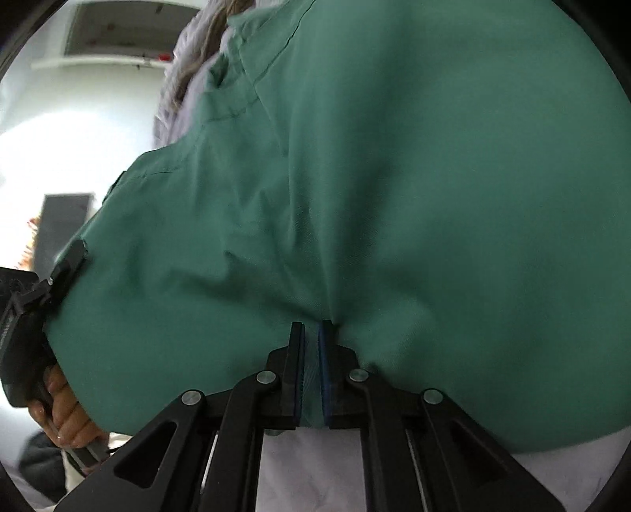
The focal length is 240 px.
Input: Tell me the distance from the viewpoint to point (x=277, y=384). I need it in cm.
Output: 7.3 cm
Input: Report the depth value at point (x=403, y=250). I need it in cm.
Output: 8.3 cm
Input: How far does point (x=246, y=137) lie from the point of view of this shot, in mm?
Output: 157 mm
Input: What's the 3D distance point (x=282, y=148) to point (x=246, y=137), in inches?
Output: 1.8 in
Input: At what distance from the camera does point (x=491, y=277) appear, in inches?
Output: 2.4 in
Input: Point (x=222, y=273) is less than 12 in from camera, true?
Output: yep
